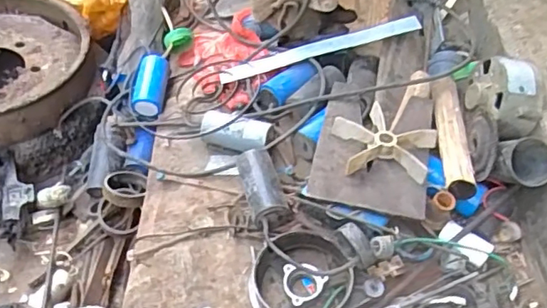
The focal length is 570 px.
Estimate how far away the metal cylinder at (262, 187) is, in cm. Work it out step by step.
Endpoints: (247, 150), (275, 226)
True size ≈ 10.9 cm
Size in the image = √((275 - 247)² + (226 - 150)²) = 81 px
Depth = focal length × true size / size in the image = 570 × 10.9 / 81 = 76.7 cm
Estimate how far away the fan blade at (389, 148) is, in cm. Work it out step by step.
Endpoints: (330, 134), (436, 134)
True size ≈ 14.2 cm
Size in the image = 436 - 330 = 106 px
Depth = focal length × true size / size in the image = 570 × 14.2 / 106 = 76.4 cm
